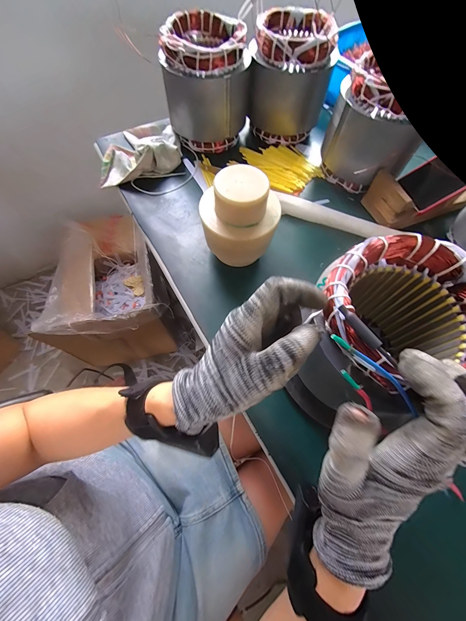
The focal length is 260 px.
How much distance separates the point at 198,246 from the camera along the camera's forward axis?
0.439 m

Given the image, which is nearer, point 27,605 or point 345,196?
point 27,605

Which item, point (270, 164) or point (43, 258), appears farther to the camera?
point (43, 258)

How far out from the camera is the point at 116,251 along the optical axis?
981mm

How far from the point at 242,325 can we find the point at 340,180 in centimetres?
44.8

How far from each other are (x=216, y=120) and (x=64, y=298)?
0.679 m

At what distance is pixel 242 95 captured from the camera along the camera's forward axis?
0.469 meters

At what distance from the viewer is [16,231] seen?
1034mm

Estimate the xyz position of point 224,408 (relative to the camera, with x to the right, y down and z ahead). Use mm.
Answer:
(-6, 72, 188)

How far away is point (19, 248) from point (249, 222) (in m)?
1.183

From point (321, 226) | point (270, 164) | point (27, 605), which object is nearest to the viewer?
point (27, 605)

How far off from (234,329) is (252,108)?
1.753 feet

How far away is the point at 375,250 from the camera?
22.7 cm

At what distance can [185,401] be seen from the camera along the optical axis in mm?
200

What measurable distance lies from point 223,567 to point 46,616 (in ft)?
0.994

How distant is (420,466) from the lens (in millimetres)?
146

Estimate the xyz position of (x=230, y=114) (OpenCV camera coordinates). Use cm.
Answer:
(-0.6, -35.8, 47.4)

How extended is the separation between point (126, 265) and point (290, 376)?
982 mm

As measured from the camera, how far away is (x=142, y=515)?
34.1cm

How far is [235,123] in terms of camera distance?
49.6cm

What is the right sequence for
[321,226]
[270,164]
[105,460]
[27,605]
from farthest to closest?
[270,164] > [321,226] > [105,460] > [27,605]

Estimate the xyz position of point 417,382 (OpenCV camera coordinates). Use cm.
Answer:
(10.6, 4.1, 14.8)

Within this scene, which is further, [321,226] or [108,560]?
[321,226]
